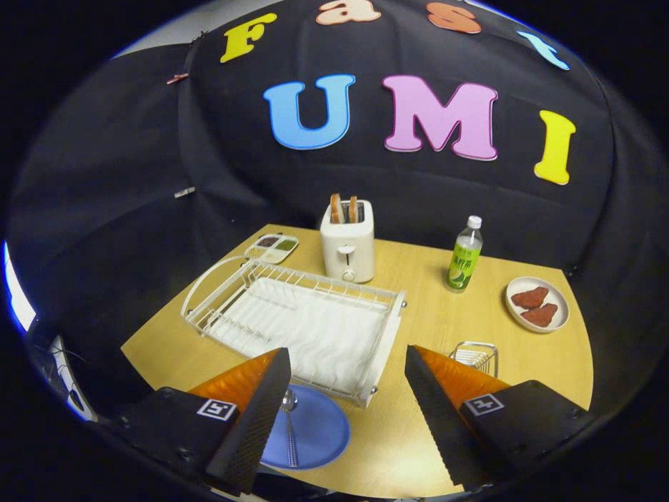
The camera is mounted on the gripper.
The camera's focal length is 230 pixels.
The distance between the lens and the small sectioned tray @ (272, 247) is 73cm.
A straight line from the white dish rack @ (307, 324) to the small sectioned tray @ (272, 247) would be 36cm long.
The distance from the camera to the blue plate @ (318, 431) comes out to 24cm.
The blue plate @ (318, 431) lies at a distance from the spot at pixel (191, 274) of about 93cm.
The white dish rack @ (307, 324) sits 46cm from the camera.
